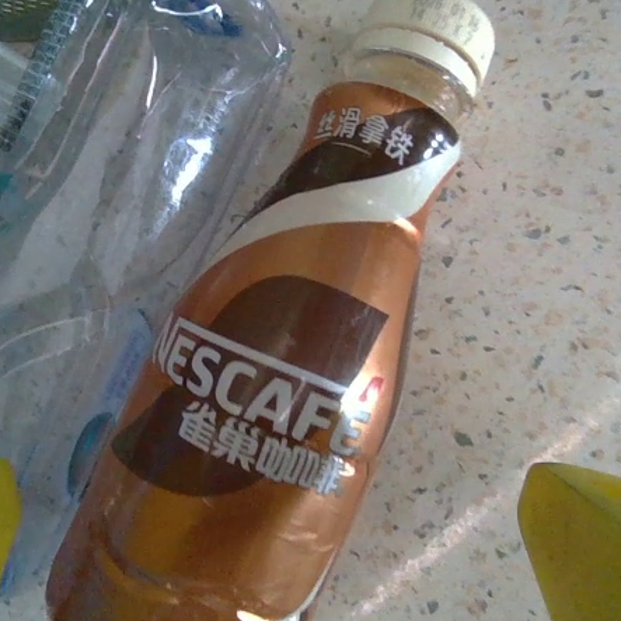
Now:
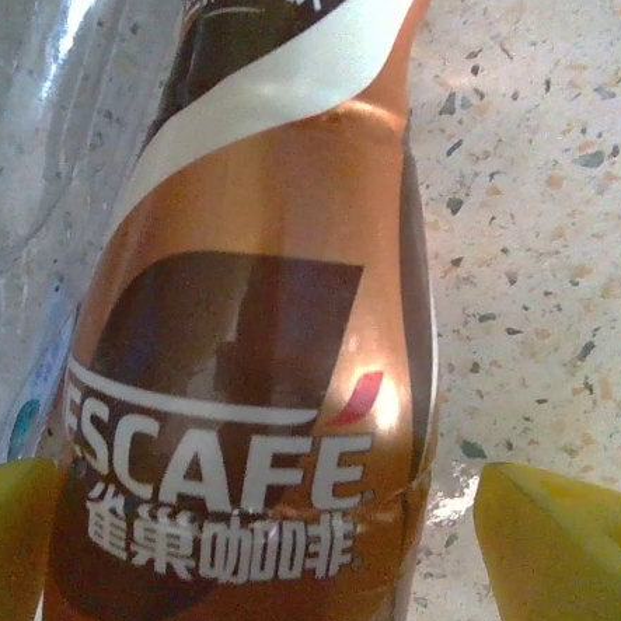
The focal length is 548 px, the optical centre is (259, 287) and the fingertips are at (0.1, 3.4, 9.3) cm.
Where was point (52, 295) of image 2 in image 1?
[132, 325]
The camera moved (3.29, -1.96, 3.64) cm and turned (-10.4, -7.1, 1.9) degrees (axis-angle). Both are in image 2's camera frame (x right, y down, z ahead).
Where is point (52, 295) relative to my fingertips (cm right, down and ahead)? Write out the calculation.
Match in image 1: (132, 325)
Lens distortion: small
With the camera's turn undone = (132, 325) rotated by (10.4, 7.1, -1.9) degrees = (201, 228)
Shift in x = 201 − 52 = 149 px
Pixels from centre = 201 − 259 = -58 px
Depth = (focal length × move right − pixels from centre × move ahead) ÷ shift = (548 × 3.29 − (-58) × 3.64) ÷ 149 = (1802.92 − (-211.12)) ÷ 149 = 2014.04 ÷ 149 = 13.5 cm
Right of the camera = (x − centre x) × depth ÷ focal length = (52 − 259) × 13.5 ÷ 548 = -5.1 cm
Down from the camera = (y − centre y) × depth ÷ focal length = (295 − 287) × 13.5 ÷ 548 = 0.2 cm
From the fingertips = (right, down, depth) − fingertips = (-5.1, 0.2, 13.5) − (0.1, 3.4, 9.3) = (-5.2, -3.2, 4.2) cm
If I closed now, would that point be between the fingertips? no
